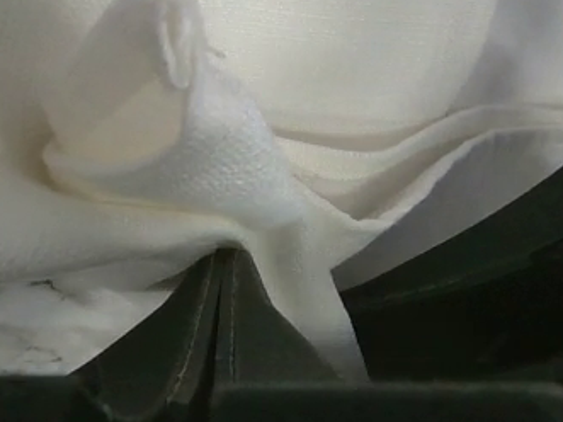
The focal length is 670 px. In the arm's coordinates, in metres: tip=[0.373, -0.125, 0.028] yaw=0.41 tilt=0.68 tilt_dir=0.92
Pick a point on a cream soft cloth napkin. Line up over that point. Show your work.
Cream soft cloth napkin: at (177, 22)
Going straight down, the gripper lands at: (196, 237)
Error right in the picture ≈ -0.004 m
Error up in the picture ≈ 0.055 m
Picture right, in the arm's axes = (cos(yaw), sin(yaw)) = (cos(0.41), sin(0.41)) = (0.917, 0.399)
Picture up, in the arm's axes = (-sin(yaw), cos(yaw)) = (-0.399, 0.917)
Move = error right * picture right + error up * picture up = -0.004 * (0.917, 0.399) + 0.055 * (-0.399, 0.917) = (-0.026, 0.049) m
Goal = tip + move = (0.373, -0.125) + (-0.026, 0.049) = (0.347, -0.076) m
Length of the move = sqrt((-0.026)^2 + 0.049^2) = 0.055 m
Already lined up (within 0.02 m)? 0.055 >= 0.02, so no
